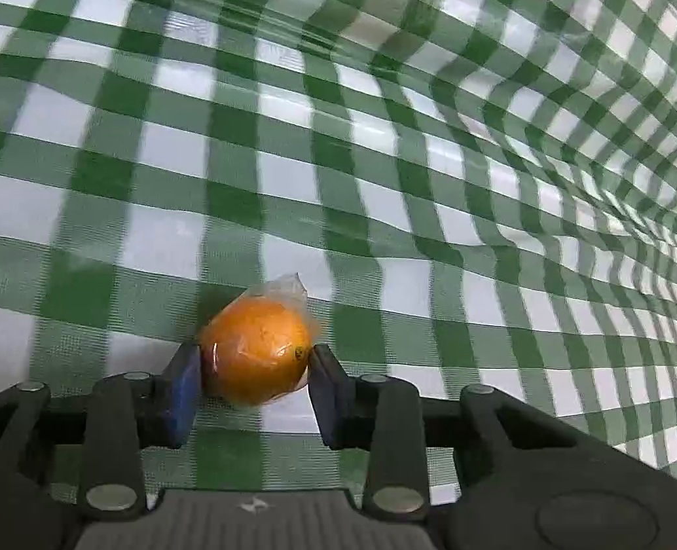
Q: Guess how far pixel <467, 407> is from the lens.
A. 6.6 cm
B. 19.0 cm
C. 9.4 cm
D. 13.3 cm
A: C.
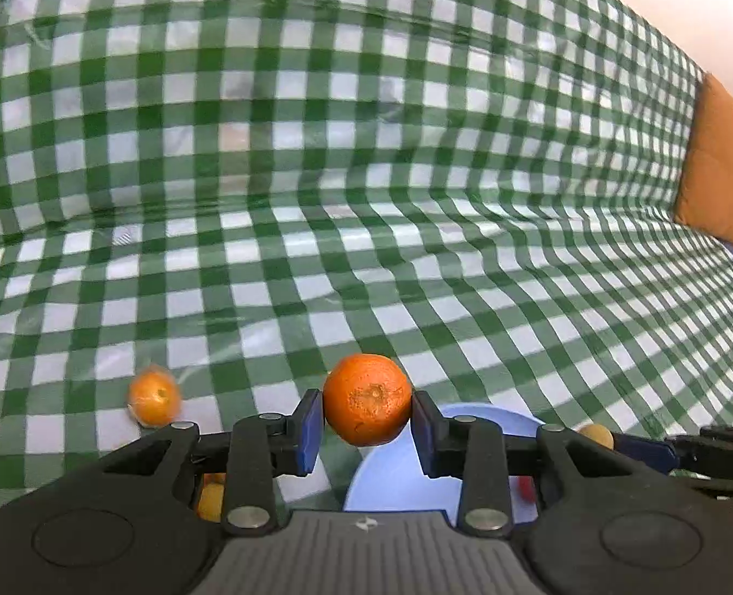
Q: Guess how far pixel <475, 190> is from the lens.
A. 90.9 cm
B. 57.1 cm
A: B.
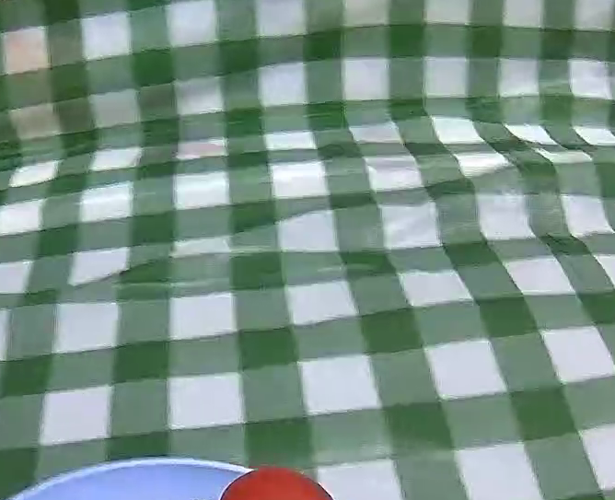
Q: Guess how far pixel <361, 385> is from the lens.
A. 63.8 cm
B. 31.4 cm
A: B.
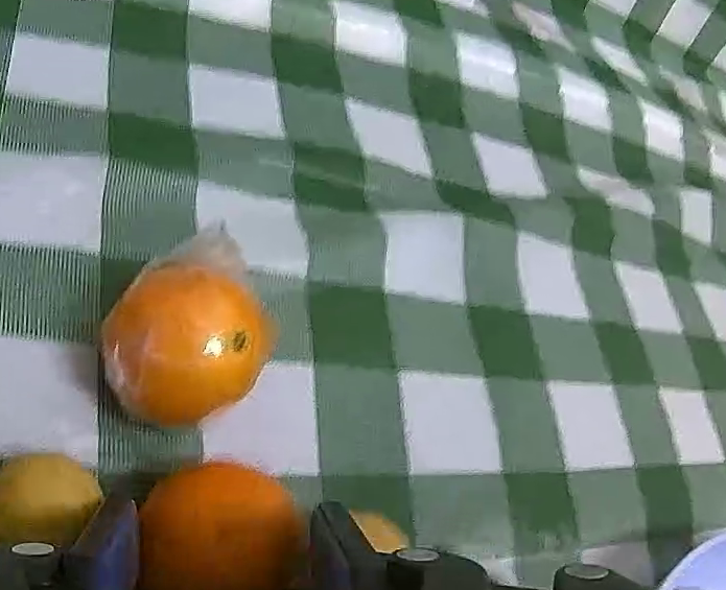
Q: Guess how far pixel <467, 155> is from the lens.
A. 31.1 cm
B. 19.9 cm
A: A.
